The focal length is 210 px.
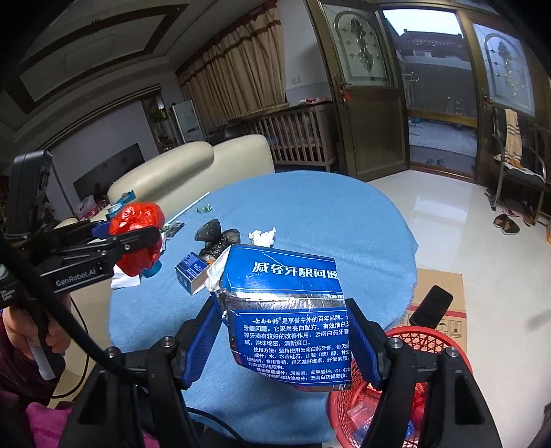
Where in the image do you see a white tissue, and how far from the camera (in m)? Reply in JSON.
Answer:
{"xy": [262, 237], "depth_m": 0.456}

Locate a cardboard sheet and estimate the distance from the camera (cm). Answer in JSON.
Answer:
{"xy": [454, 282], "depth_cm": 44.0}

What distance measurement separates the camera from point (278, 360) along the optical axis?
95 millimetres

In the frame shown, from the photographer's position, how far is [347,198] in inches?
23.18

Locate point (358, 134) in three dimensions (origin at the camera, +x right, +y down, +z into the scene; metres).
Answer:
(0.754, -1.030, 1.719)

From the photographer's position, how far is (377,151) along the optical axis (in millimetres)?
1885

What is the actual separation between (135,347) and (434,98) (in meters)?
2.999

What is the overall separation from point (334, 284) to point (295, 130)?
7.752 feet

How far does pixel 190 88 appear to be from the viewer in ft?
11.001

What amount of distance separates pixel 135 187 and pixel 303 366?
880 millimetres

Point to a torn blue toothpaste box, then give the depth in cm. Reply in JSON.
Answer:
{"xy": [289, 310], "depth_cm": 10.1}

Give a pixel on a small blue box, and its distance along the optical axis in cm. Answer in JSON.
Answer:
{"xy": [191, 271], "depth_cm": 42.1}

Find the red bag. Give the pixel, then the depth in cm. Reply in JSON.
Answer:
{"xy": [138, 221], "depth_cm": 17.0}

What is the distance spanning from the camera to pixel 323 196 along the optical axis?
2.057ft

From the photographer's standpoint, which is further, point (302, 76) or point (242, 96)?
point (242, 96)

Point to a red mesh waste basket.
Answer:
(427, 341)

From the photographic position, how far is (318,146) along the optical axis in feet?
6.809

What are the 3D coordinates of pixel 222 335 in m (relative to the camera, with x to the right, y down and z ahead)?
(-0.093, 0.153, 0.322)

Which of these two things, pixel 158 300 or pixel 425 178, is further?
pixel 425 178

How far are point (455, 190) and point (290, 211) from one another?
2.058 meters

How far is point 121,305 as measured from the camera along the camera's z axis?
434 mm

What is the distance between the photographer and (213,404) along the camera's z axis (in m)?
0.221

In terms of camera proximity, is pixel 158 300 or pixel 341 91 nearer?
pixel 158 300
